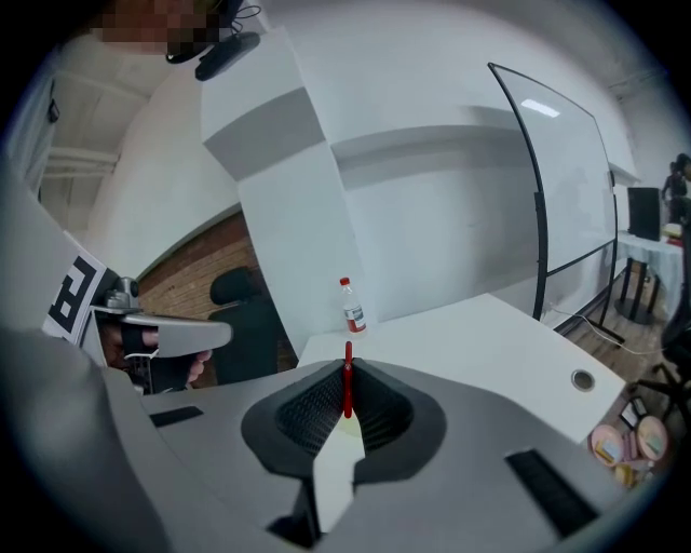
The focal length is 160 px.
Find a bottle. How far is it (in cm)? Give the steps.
Pixel: (351, 306)
Opposite edges: (345, 277), (358, 332)
Size in pixels = sqrt((358 - 345)^2 + (332 - 277)^2) = 57 px
Physical size ≈ 18.9 cm
Distance from the camera = focal length * physical size / size in pixels = 160 * 18.9 / 57 = 53.1 cm
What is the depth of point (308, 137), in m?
0.44
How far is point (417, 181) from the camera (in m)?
0.58
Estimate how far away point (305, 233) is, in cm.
54.6
